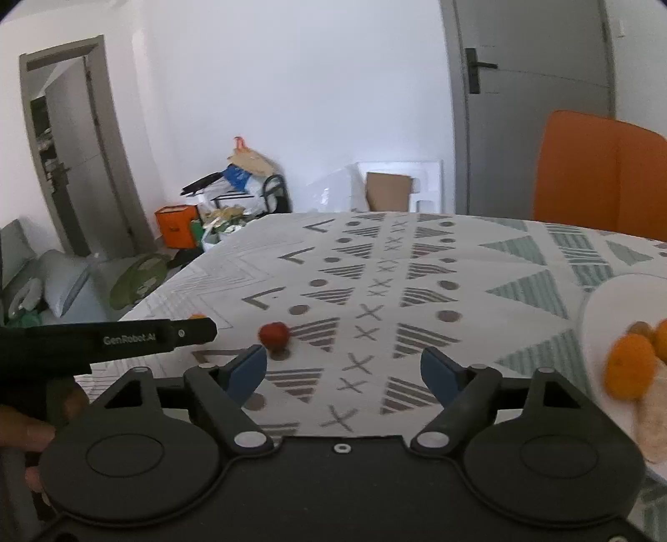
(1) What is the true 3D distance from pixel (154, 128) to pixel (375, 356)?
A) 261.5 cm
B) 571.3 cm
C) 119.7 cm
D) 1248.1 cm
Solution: A
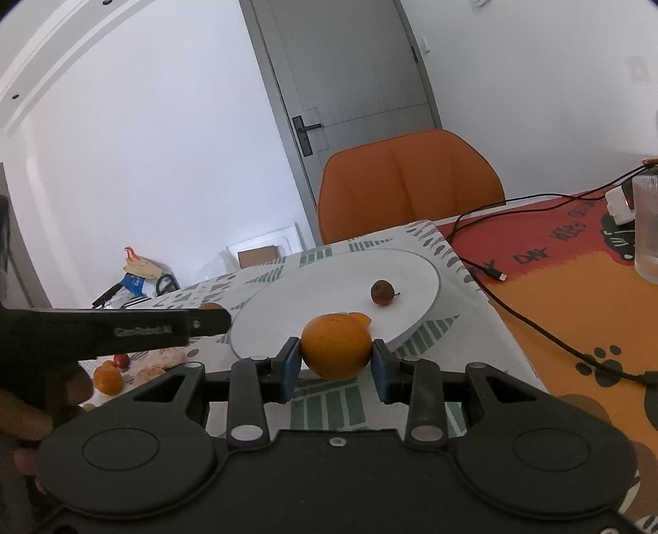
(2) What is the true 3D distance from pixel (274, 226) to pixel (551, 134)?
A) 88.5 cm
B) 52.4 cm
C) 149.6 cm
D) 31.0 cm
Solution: C
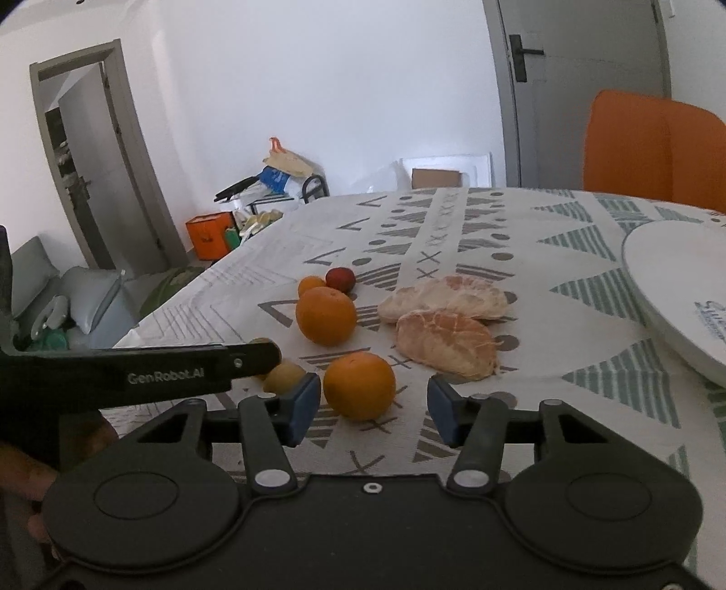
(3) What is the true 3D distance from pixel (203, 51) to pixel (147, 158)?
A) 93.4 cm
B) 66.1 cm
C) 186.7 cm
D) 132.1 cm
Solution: A
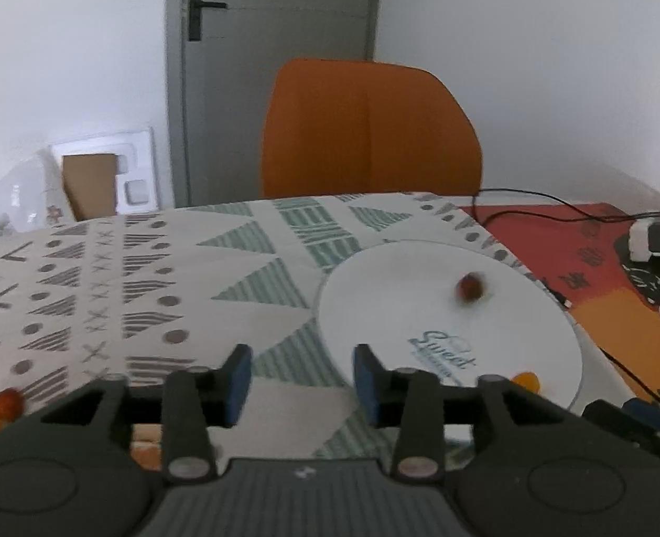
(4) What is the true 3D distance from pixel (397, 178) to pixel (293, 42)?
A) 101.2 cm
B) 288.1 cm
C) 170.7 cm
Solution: A
